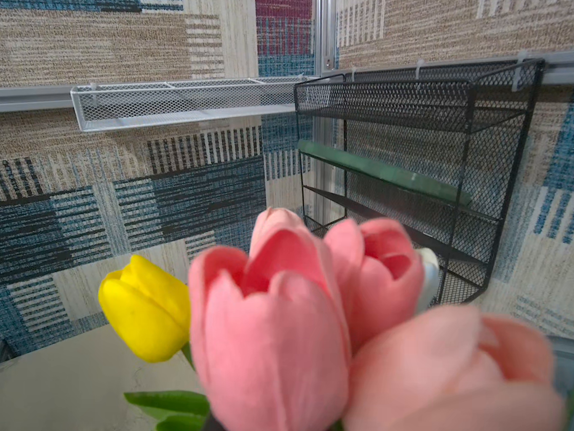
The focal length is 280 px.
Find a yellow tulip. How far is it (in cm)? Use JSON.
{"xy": [145, 302], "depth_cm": 11.9}
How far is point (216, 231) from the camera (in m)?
0.68
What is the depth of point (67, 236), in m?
0.54
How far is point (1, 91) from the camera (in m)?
0.41
